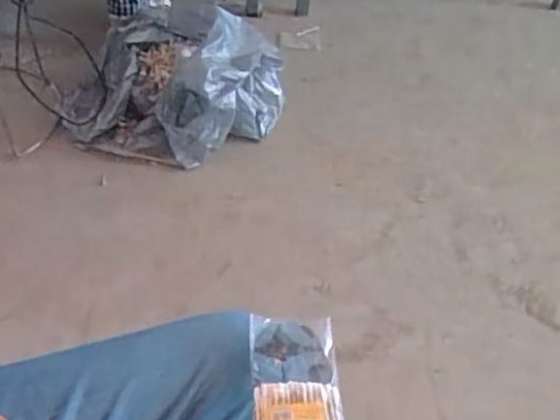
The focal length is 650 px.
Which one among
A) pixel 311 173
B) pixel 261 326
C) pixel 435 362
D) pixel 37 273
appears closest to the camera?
pixel 261 326

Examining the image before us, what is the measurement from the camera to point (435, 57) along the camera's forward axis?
1616 mm

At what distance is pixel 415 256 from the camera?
3.991 feet

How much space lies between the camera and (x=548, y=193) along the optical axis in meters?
1.33

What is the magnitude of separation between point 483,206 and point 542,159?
231 millimetres

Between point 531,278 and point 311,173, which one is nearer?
point 531,278

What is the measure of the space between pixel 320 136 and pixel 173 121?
1.021 ft

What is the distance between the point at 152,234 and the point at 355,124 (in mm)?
516

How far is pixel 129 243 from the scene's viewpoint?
120.2 cm

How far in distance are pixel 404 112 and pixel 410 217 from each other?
0.30 meters

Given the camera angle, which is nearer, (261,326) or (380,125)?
(261,326)

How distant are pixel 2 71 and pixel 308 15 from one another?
2.483 ft

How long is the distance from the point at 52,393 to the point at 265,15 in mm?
1399

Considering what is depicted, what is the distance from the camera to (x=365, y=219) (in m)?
1.28

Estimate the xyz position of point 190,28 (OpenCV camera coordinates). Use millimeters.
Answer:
(-192, -384, 1415)

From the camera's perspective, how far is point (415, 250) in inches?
48.43

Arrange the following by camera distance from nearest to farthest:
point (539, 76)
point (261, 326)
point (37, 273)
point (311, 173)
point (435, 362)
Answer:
point (261, 326), point (435, 362), point (37, 273), point (311, 173), point (539, 76)

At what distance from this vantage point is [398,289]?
115.1cm

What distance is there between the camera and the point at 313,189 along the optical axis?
1.30 metres

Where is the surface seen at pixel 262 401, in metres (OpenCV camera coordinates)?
(-0.012, 0.133, 0.438)

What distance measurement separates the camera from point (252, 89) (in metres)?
1.36

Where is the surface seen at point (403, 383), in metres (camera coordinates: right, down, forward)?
(0.206, 0.290, 1.066)

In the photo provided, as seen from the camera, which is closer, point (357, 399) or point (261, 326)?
point (261, 326)
